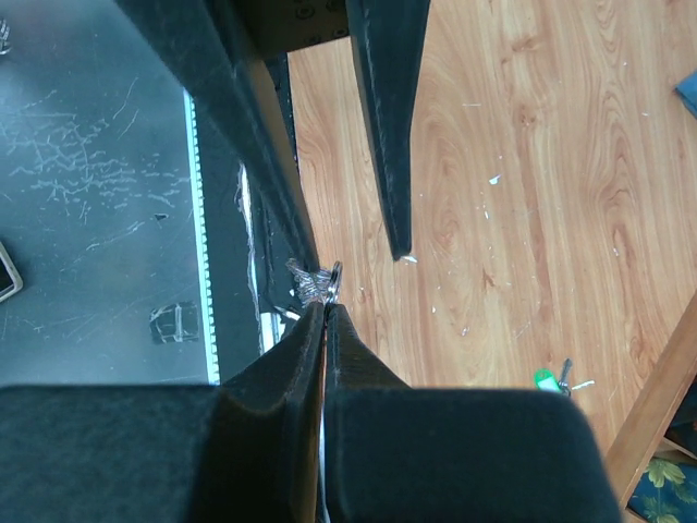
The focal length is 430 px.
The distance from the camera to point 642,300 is 0.48 m.
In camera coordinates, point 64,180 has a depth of 0.52 m.
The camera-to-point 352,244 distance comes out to 0.50 m.
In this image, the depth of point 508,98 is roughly 0.50 m.
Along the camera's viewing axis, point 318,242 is 0.50 m out.
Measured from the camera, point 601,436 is 0.47 m away.
